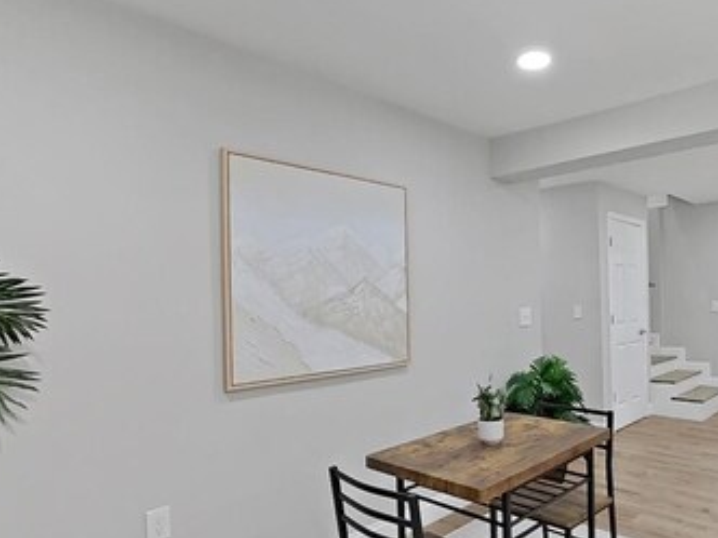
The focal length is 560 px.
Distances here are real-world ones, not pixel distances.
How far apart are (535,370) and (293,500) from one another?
1.70m

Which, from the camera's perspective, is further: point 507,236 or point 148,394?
point 507,236

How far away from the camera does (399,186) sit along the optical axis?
307 centimetres

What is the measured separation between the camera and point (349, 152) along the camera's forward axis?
9.52 ft

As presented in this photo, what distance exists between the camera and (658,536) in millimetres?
2644

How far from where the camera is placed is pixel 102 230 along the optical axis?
2238 millimetres

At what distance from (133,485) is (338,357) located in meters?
0.96

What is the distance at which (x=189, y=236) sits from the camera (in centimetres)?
241

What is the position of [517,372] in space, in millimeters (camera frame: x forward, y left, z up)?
(3641, -1109, -717)

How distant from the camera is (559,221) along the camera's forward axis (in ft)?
16.5

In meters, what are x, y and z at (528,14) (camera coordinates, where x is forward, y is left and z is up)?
(2.06, -0.66, 0.96)

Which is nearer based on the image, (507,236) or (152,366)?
(152,366)

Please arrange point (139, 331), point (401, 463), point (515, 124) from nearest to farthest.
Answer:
point (401, 463), point (139, 331), point (515, 124)

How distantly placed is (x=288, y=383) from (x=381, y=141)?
4.39ft

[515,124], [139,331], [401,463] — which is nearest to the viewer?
[401,463]

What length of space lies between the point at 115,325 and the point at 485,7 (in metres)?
1.77

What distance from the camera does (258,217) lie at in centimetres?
256

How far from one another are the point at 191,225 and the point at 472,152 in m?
1.84

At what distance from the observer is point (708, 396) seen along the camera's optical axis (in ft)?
17.0

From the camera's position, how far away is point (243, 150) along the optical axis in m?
2.57

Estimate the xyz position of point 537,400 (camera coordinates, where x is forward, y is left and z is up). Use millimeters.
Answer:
(3220, -1107, -814)

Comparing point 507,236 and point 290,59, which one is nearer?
point 290,59

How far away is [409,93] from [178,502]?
84.2 inches
